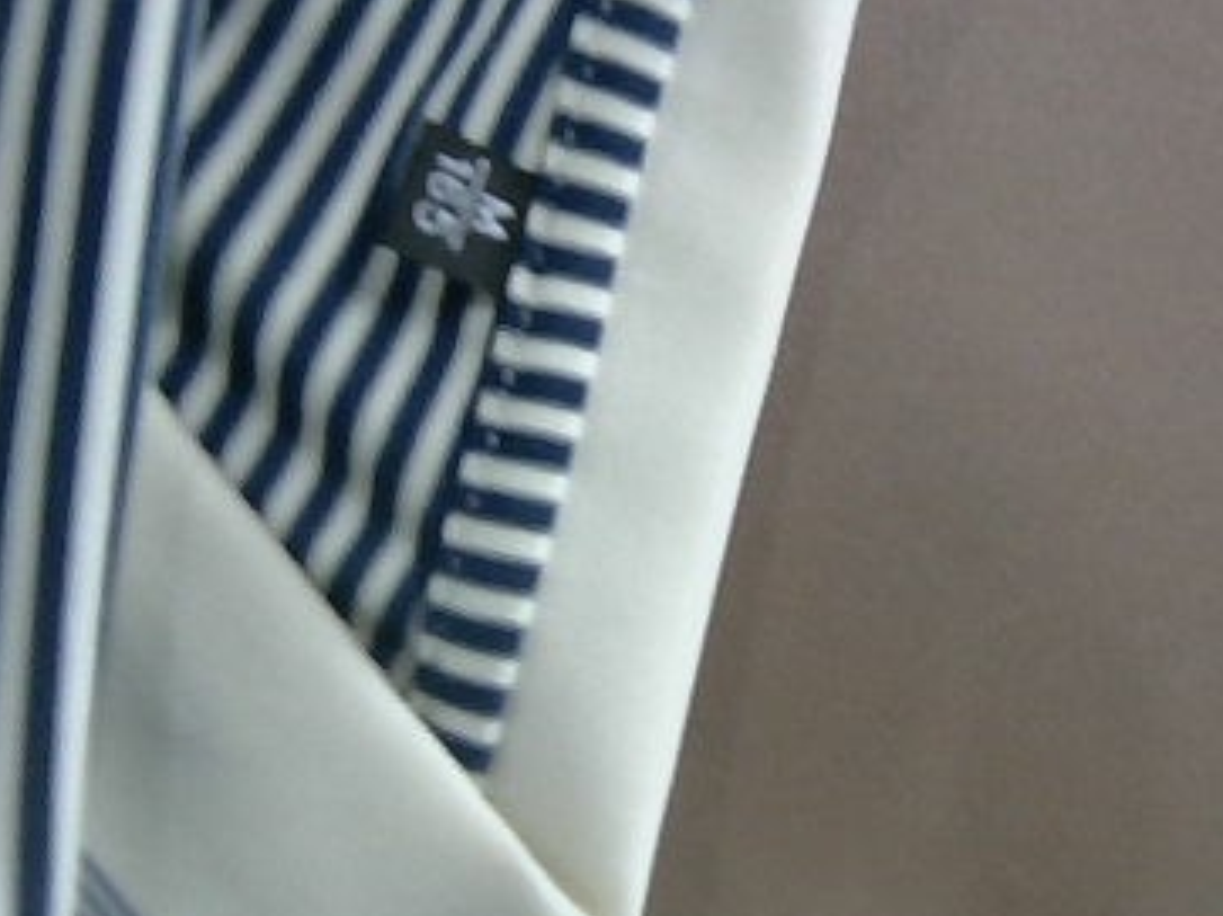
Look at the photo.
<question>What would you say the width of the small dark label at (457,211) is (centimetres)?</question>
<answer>1.3 centimetres</answer>
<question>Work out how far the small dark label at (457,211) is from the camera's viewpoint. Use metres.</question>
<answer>0.163 metres</answer>
